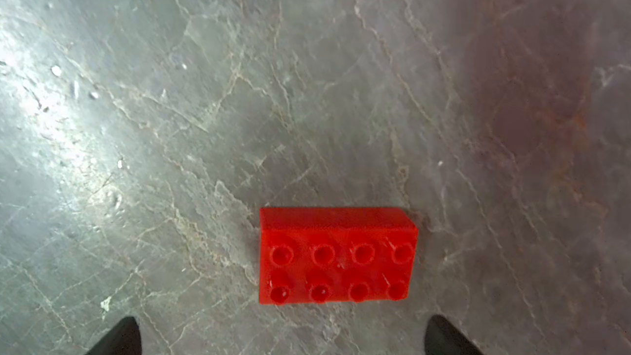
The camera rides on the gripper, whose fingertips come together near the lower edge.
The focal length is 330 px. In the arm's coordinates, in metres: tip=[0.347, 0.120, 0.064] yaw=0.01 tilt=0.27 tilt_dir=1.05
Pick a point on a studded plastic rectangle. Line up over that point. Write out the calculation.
Studded plastic rectangle: pixel (335, 253)
Going straight down, the gripper lands at: (272, 269)
Offset right in the picture: about 0.024 m
Offset up in the picture: about 0.006 m
Picture right, in the arm's axes = (cos(yaw), sin(yaw)) = (cos(0.01), sin(0.01)) = (1.000, 0.010)
Picture up, in the arm's axes = (-sin(yaw), cos(yaw)) = (-0.010, 1.000)
Move = offset right * picture right + offset up * picture up = 0.024 * (1.000, 0.010) + 0.006 * (-0.010, 1.000) = (0.024, 0.006) m
Target = tip + move = (0.347, 0.120) + (0.024, 0.006) = (0.371, 0.126) m
Length of the move = sqrt(0.024^2 + 0.006^2) = 0.025 m
Already lined up (within 0.02 m)? 0.025 >= 0.02, so no
